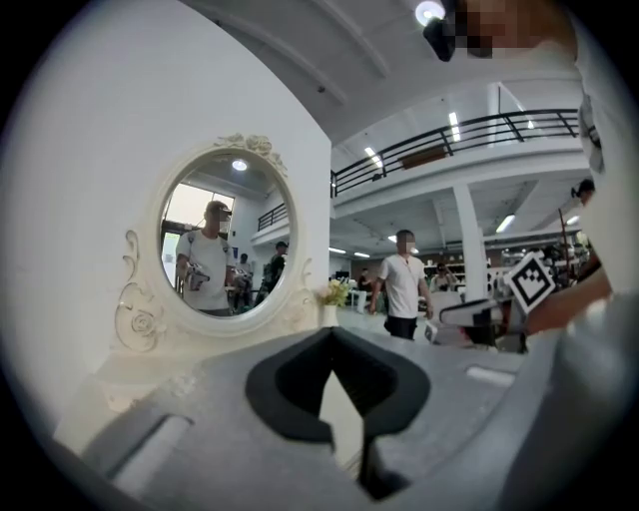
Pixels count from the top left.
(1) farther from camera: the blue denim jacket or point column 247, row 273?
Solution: Not visible
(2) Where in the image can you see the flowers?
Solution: column 337, row 290
